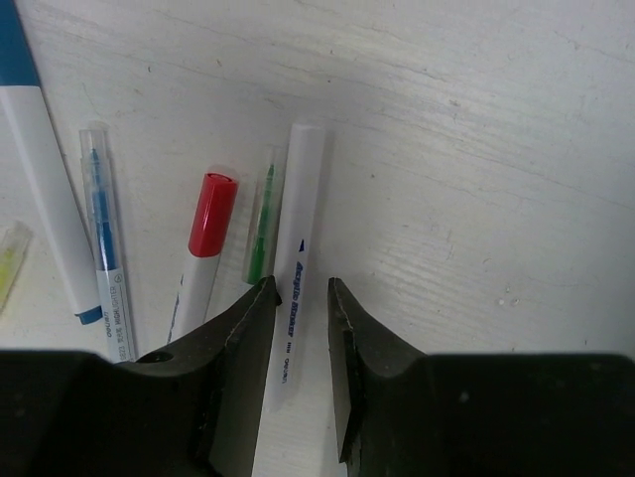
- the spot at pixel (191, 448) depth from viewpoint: 6.1 cm
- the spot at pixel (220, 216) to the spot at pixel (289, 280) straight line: 3.7 cm
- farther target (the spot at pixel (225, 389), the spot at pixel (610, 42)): The spot at pixel (610, 42)
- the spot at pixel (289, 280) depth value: 15.6 cm
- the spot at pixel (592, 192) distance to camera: 14.4 cm
